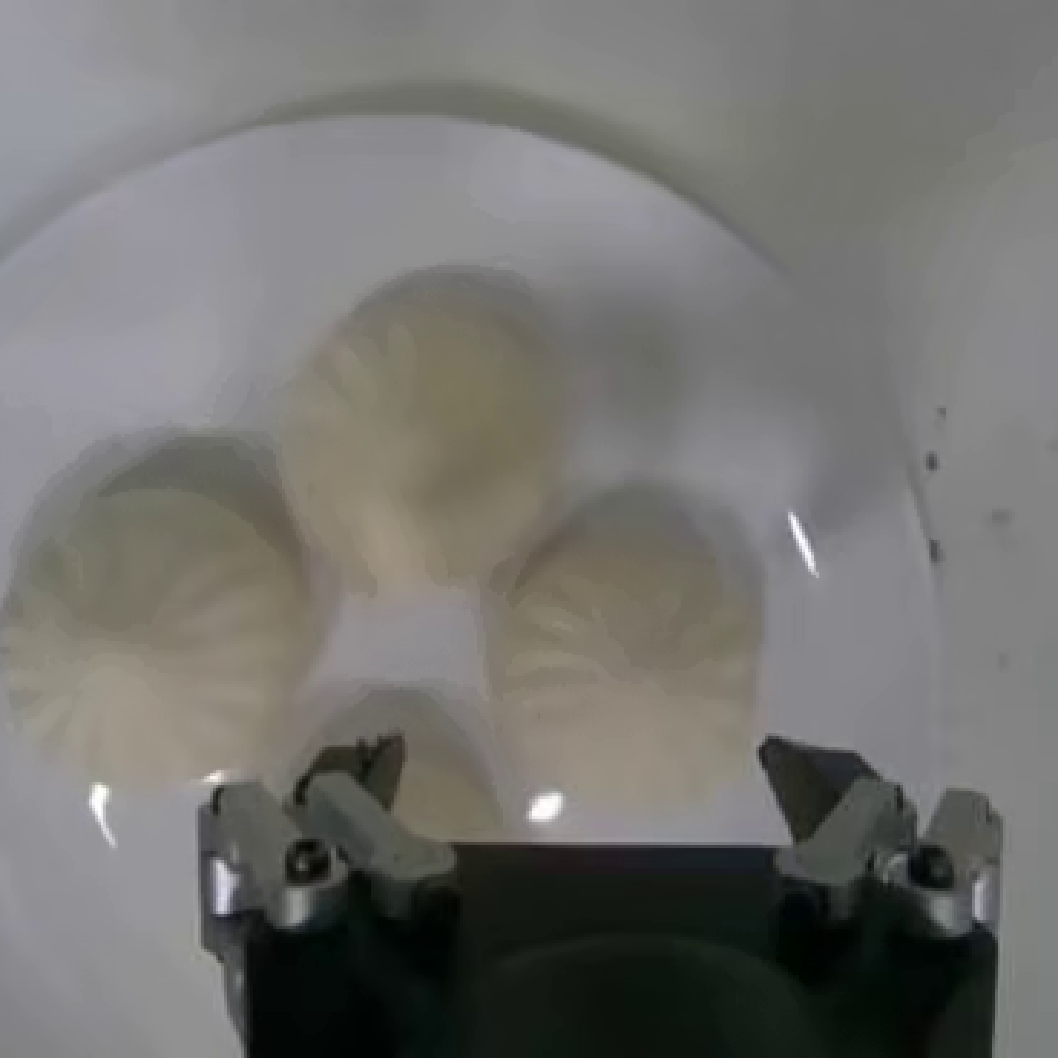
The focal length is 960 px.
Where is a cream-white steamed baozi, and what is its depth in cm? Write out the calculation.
Location: (159, 616)
Opposite edges: (79, 773), (222, 507)
Apparent span = sqrt((222 - 79)^2 + (773 - 507)^2) = 302 px
Actual span: about 7.8 cm
Depth = focal length * actual span / apparent span = 960 * 7.8 / 302 = 24.8 cm
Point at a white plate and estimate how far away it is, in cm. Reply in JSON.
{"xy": [145, 317], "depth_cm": 26.3}
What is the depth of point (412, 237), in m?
0.276
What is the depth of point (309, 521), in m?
0.280
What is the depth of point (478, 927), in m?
0.144
